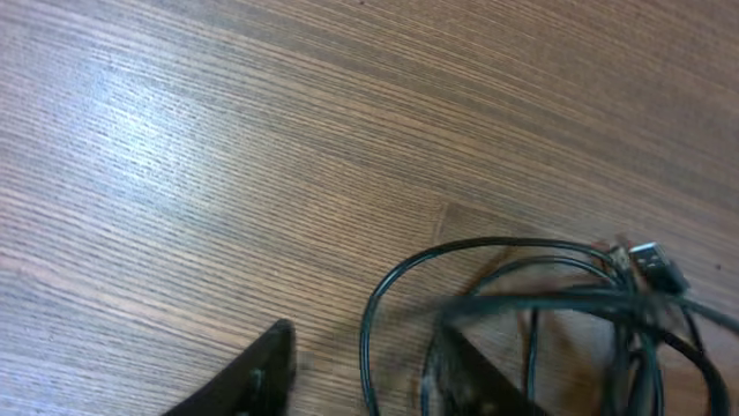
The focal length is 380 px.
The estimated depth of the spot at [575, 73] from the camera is 195 mm.
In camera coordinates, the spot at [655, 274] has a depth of 196 mm.
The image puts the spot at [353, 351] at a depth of 175 mm.
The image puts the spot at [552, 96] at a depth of 193 mm.
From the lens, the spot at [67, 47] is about 160 mm away.
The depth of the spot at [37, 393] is 155 mm.
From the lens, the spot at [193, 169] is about 167 mm away.
